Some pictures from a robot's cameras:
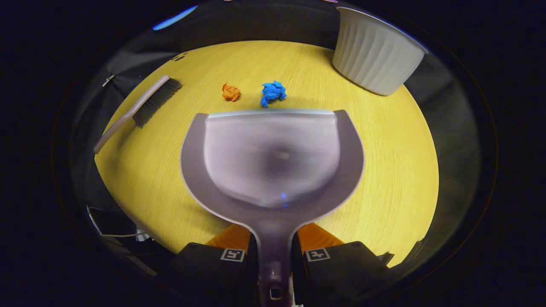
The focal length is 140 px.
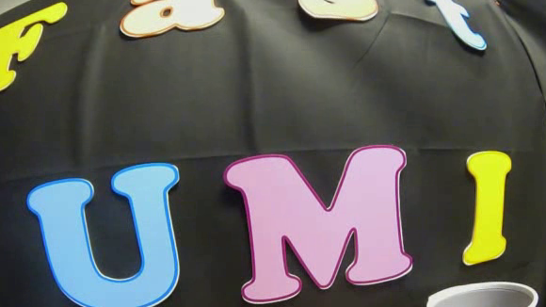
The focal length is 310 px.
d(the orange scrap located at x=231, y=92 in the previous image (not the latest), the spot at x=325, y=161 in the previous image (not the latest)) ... 181 millimeters
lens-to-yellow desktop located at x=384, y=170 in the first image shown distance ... 152 millimeters
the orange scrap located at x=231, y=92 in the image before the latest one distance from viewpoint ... 186 millimeters
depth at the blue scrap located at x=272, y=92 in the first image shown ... 172 millimeters
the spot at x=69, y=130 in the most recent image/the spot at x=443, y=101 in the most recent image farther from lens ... the spot at x=443, y=101 in the most recent image
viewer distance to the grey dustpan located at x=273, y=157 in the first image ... 162 millimeters
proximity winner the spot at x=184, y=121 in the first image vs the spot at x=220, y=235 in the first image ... the spot at x=220, y=235 in the first image
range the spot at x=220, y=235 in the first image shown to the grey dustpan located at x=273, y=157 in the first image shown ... 112 millimeters
